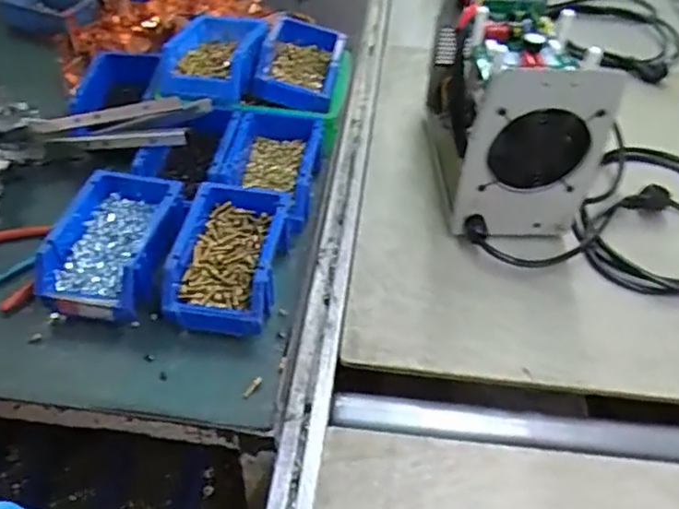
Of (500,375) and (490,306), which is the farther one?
(490,306)

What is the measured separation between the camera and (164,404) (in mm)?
578

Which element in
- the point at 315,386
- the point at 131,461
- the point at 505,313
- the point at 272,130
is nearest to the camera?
the point at 315,386

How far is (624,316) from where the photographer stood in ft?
2.261

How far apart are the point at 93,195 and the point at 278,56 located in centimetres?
31.7

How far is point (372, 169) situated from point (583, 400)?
1.372 feet

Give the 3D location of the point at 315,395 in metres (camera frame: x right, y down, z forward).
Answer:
(-0.023, 0.139, 0.613)

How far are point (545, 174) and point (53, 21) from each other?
2.665 ft

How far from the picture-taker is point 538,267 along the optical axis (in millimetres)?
729

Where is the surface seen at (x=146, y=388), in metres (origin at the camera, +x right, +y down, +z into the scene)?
(-0.183, 0.127, 0.593)

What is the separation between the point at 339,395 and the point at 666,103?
76.3cm

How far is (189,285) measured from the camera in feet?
2.063

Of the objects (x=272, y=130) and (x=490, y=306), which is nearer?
(x=490, y=306)

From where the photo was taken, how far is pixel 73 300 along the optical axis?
2.060 feet

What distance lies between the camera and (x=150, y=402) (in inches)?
22.77

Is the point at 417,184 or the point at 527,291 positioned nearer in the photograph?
the point at 527,291

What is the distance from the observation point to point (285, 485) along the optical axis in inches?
21.51

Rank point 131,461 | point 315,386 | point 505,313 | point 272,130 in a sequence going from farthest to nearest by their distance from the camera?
1. point 131,461
2. point 272,130
3. point 505,313
4. point 315,386

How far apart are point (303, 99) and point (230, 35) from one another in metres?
0.159

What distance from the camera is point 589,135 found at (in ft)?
2.143

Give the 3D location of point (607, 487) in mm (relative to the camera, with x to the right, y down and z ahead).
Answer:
(242, 210, 548)

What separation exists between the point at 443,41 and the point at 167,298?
0.531 meters

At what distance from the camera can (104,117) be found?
0.758 meters
